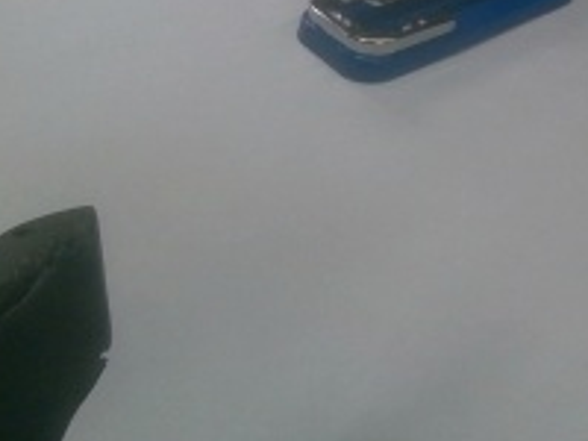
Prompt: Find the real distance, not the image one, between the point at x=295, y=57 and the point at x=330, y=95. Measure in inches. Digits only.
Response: 1.3

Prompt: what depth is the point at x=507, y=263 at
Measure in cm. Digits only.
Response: 19.0

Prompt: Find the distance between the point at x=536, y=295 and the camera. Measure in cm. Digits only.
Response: 18.1

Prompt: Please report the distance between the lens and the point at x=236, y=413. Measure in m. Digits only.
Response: 0.161

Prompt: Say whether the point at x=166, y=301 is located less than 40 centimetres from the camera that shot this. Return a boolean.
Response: True

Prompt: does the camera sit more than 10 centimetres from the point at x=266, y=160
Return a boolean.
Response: True

